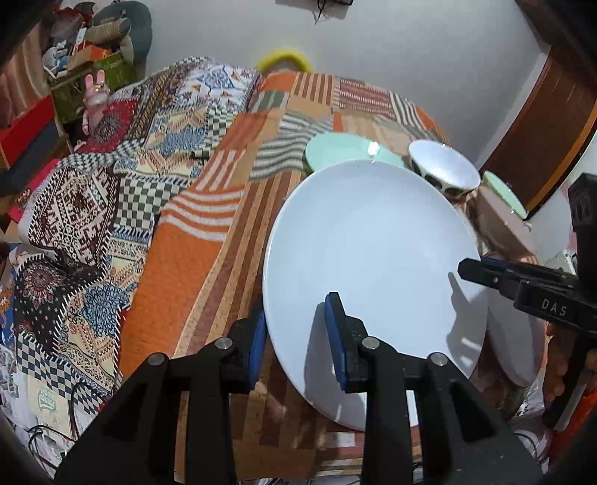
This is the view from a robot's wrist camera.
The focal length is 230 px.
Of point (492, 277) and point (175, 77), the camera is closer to point (492, 277).
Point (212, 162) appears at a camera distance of 37 cm.
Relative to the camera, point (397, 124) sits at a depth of 55 cm.
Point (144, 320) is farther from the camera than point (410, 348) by 3 cm.
